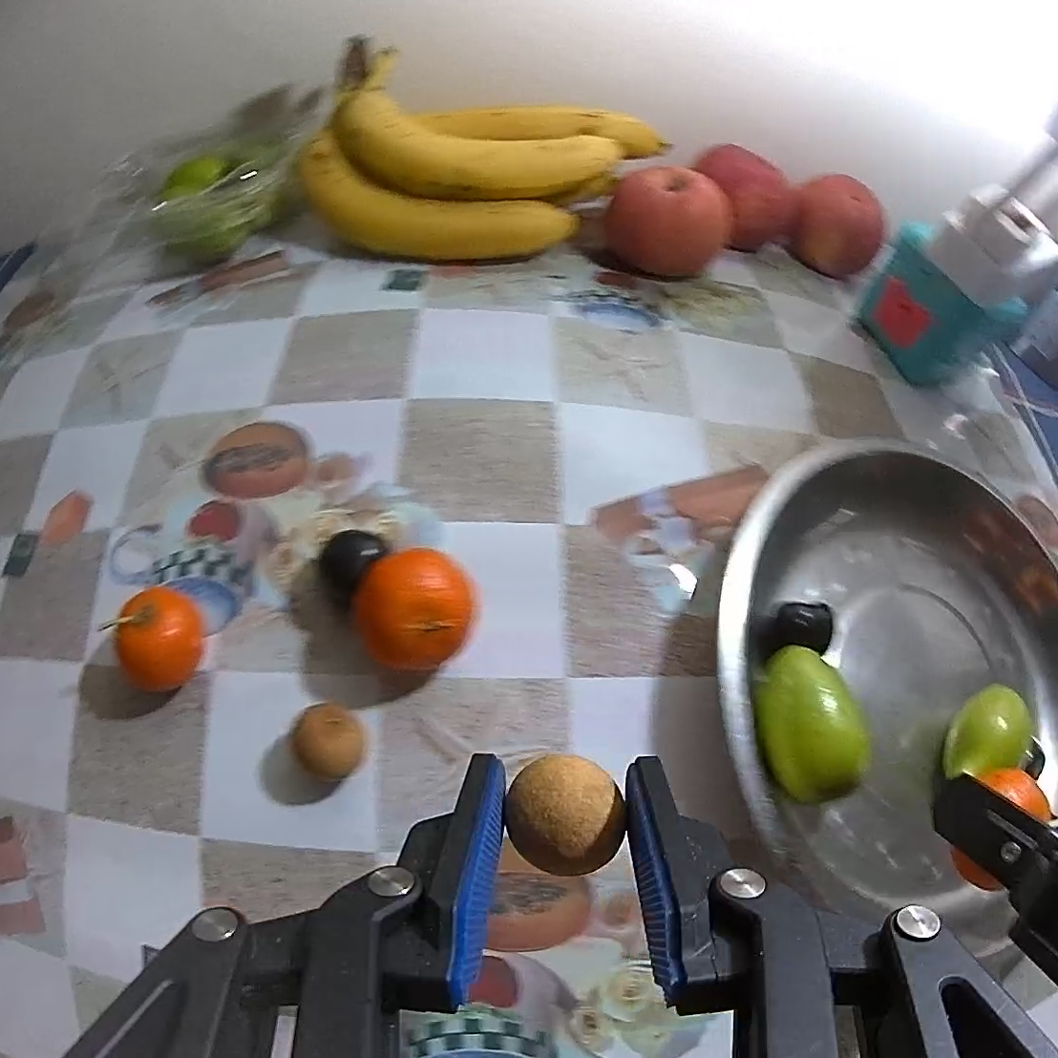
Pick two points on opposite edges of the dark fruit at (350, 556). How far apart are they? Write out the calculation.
Physical size: about 2.5 cm
Edge pixels: (328, 590), (367, 531)
Apparent size = sqrt((367 - 328)^2 + (590 - 531)^2) = 71 px
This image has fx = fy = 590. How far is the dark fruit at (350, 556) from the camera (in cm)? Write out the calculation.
Depth = focal length * physical size / apparent size = 590 * 2.5 / 71 = 20.8 cm
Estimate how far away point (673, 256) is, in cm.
27.8
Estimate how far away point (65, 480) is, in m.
0.206
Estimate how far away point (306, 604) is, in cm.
20.5
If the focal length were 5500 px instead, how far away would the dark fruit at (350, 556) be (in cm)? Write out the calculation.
Depth = focal length * physical size / apparent size = 5500 * 2.5 / 71 = 193.7 cm
